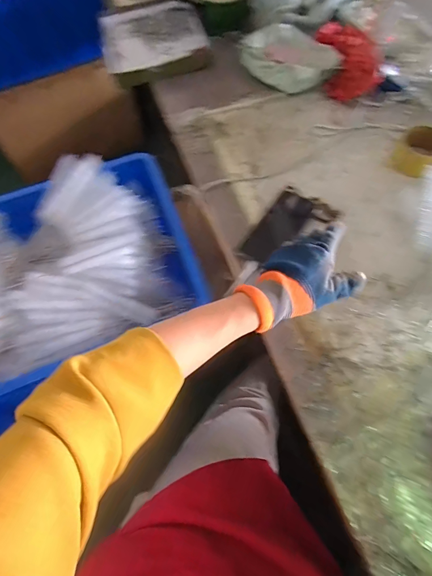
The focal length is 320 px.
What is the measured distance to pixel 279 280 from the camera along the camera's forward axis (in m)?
0.34

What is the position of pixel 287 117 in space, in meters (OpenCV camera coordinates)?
(0.145, -0.344, 0.653)

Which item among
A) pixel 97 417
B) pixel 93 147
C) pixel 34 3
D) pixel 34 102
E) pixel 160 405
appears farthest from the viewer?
pixel 93 147

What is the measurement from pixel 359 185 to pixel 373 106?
0.18 meters

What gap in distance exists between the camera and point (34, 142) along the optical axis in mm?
1478

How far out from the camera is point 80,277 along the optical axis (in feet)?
1.75

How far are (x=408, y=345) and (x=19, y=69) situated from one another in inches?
60.88

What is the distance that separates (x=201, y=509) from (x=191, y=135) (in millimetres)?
657

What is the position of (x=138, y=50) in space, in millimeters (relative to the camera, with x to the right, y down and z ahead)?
(-192, -589, 801)

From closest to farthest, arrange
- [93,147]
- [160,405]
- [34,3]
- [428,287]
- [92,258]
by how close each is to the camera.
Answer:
[160,405], [428,287], [92,258], [34,3], [93,147]

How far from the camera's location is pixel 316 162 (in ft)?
1.97

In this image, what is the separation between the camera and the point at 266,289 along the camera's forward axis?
1.104 feet

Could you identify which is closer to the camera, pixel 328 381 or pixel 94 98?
pixel 328 381

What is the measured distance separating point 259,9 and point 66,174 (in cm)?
59.2

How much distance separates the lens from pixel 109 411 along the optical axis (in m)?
0.25

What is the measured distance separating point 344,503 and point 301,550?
16.8 centimetres

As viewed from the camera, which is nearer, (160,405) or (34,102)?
(160,405)

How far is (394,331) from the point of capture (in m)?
0.45

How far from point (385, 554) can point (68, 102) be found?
167.9cm

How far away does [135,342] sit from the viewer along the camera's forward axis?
290 millimetres

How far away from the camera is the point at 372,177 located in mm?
563

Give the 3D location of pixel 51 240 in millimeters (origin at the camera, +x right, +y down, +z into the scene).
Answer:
(-296, -86, 583)

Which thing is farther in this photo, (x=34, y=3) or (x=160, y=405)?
(x=34, y=3)
